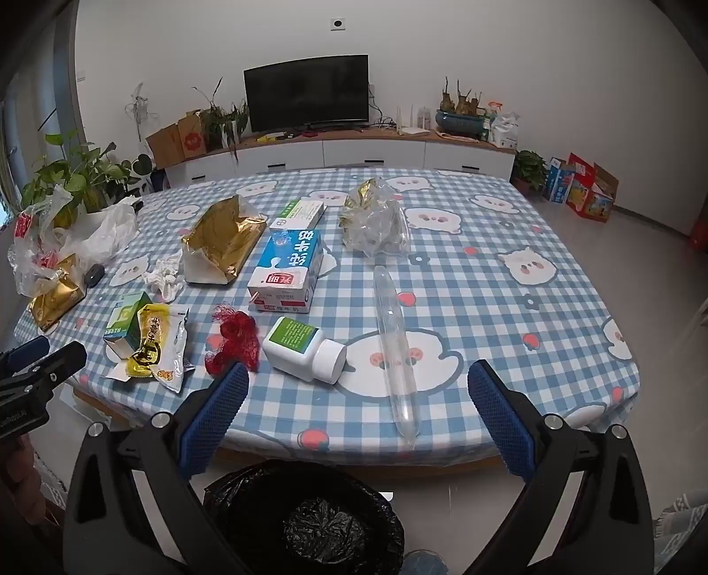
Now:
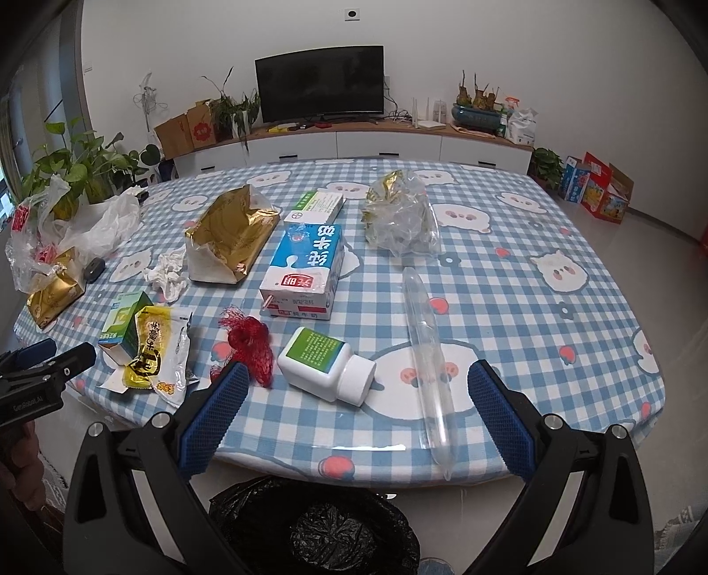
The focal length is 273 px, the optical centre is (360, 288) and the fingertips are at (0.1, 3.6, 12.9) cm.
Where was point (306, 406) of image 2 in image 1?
[288, 386]
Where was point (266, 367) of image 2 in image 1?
[253, 353]
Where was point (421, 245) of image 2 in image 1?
[392, 246]
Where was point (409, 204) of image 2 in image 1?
[379, 210]
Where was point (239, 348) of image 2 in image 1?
[230, 338]
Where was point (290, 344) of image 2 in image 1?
[272, 331]
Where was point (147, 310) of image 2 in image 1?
[148, 307]
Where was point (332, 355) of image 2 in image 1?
[307, 339]
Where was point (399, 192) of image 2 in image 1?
[372, 199]
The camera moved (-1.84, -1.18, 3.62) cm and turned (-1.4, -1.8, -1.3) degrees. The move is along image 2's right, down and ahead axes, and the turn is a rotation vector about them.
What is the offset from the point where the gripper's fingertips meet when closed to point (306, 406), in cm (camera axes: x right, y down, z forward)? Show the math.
In image 1: (288, 386)
Lens distortion: small
Without the rotation = (288, 386) rotated by (1.4, 1.8, 1.3) degrees = (296, 376)
Parallax in y = 376 - 406 = -30 px
Pixels from centre = 376 - 288 = 88 px
Depth = (focal length · move down - pixels from centre · move ahead) / parallax = (273 · (-1.18) - 88 · 3.62) / (-30) = (-322.14 - 318.56) / (-30) = -640.7 / (-30) = 21.4 cm
Right of the camera ≈ -4.6 cm
Down from the camera ≈ 10.1 cm
From the fingertips = (right, down, depth) - fingertips = (-4.6, 10.1, 21.4) - (0.1, 3.6, 12.9) = (-4.7, 6.5, 8.5) cm
Is that point where the fingertips would close? no
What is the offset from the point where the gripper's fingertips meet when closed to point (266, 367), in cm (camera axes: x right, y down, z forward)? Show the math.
In image 1: (253, 353)
Lens distortion: small
Without the rotation = (253, 353) rotated by (1.4, 1.8, 1.3) degrees = (262, 343)
Parallax in y = 343 - 367 = -24 px
Pixels from centre = 343 - 288 = 55 px
Depth = (focal length · move down - pixels from centre · move ahead) / parallax = (273 · (-1.18) - 55 · 3.62) / (-24) = (-322.14 - 199.1) / (-24) = -521.24 / (-24) = 21.7 cm
Right of the camera ≈ -8.1 cm
Down from the camera ≈ 6.8 cm
From the fingertips = (right, down, depth) - fingertips = (-8.1, 6.8, 21.7) - (0.1, 3.6, 12.9) = (-8.2, 3.2, 8.8) cm
Is that point where the fingertips would close? no
